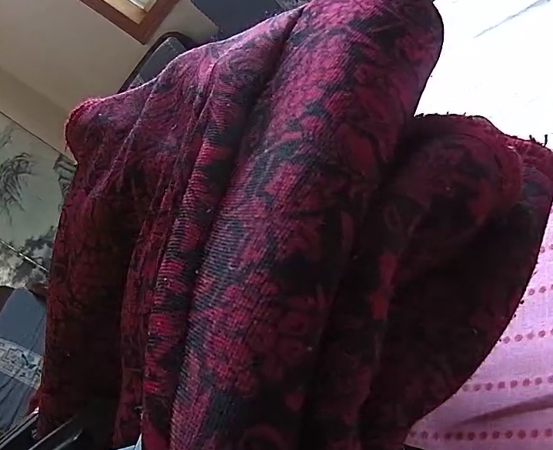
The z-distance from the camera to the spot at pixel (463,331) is 8.7 centimeters.
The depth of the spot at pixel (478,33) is 31.7 centimeters.
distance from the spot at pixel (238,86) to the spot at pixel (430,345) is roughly 6.3 centimeters
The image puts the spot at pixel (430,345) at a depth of 8.5 centimeters.
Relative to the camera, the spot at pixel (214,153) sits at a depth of 8.8 centimeters.
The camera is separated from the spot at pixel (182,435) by 7.0 centimeters.
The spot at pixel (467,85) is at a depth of 28.7 centimeters.
